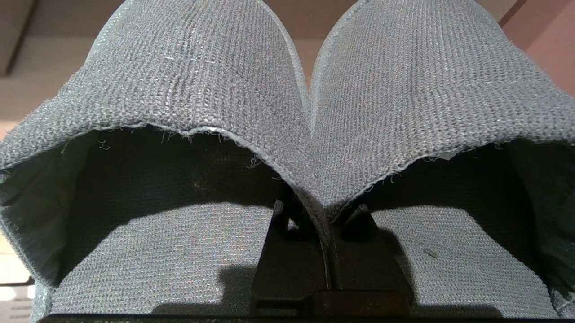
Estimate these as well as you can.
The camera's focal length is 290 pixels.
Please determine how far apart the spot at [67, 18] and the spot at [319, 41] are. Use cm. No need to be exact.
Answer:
Somewhere around 72 cm.
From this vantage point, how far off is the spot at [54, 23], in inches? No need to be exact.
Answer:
Around 32 in.
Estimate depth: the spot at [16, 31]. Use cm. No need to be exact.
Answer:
Estimated at 78 cm.
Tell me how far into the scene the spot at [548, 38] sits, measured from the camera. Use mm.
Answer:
Its depth is about 494 mm.
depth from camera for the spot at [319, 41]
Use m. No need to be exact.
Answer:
0.79 m from the camera.
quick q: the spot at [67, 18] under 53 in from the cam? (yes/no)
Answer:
Yes.
